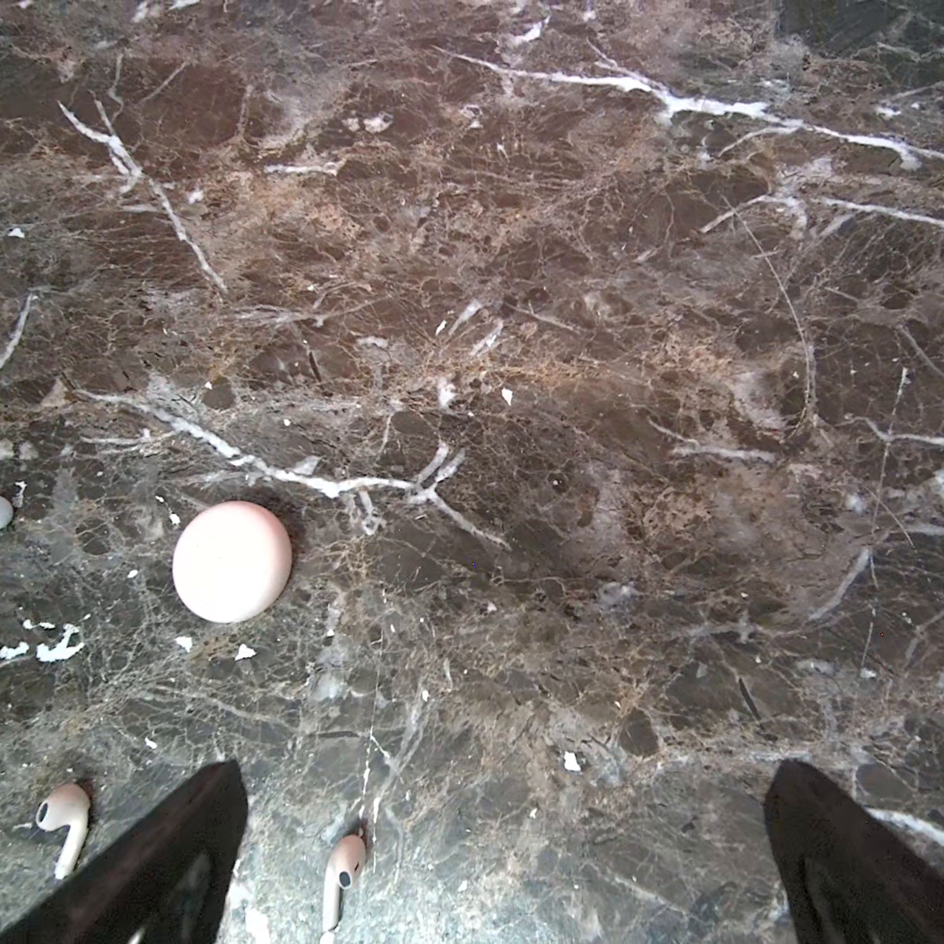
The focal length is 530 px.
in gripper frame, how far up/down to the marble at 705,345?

For the arm to point straight at the marble at 705,345, its up/down shift in the gripper's frame is 2.8 centimeters up.

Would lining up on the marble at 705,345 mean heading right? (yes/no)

Yes

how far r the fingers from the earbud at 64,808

About 22.4 centimeters straight-line.

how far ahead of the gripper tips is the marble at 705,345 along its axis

20.5 centimeters or so.

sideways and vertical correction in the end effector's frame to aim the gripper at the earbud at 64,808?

It's 17.5 centimeters to the left and 11.7 centimeters down in the gripper's frame.

